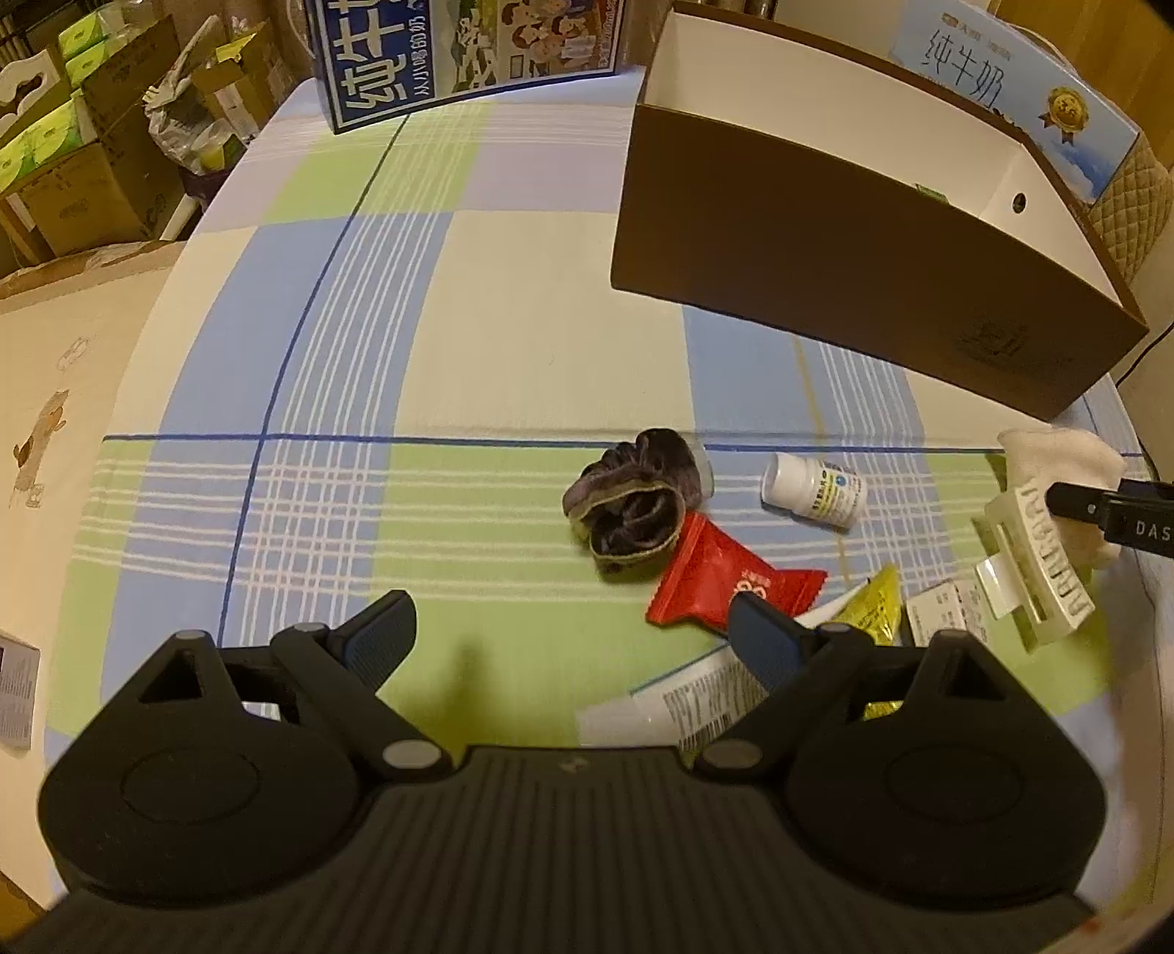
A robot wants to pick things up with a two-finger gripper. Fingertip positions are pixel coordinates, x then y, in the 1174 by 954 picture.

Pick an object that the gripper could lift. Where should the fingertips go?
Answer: [[734, 473], [870, 529]]

